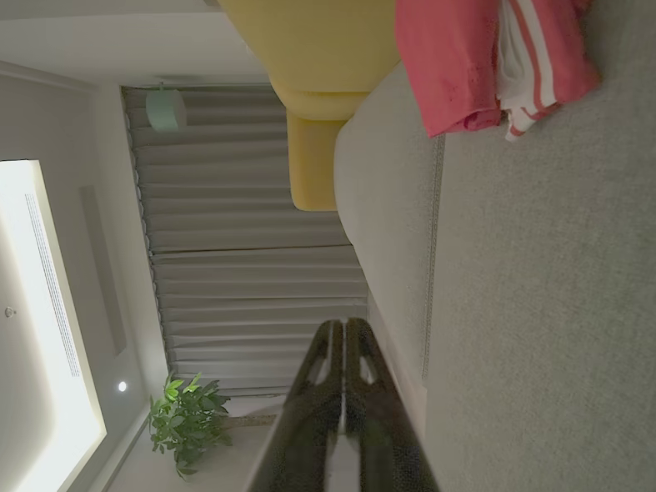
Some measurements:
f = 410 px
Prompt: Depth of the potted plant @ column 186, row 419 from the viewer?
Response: 3078 millimetres

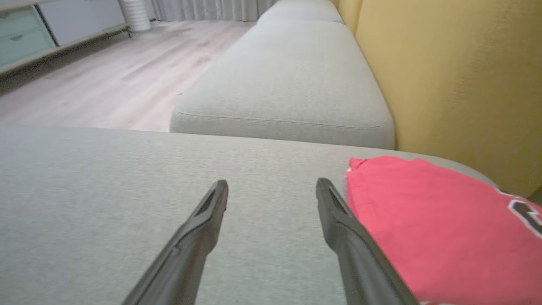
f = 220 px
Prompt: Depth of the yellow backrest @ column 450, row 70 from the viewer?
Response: 388 millimetres

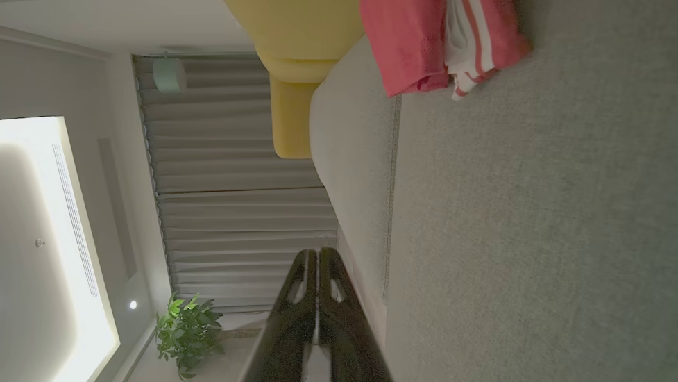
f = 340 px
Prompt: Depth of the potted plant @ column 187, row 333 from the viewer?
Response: 2972 millimetres

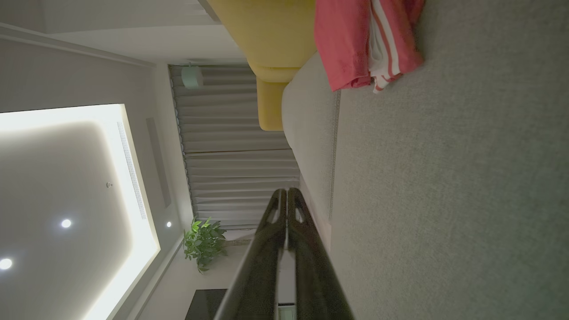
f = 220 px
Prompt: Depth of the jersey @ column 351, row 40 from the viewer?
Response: 184 millimetres

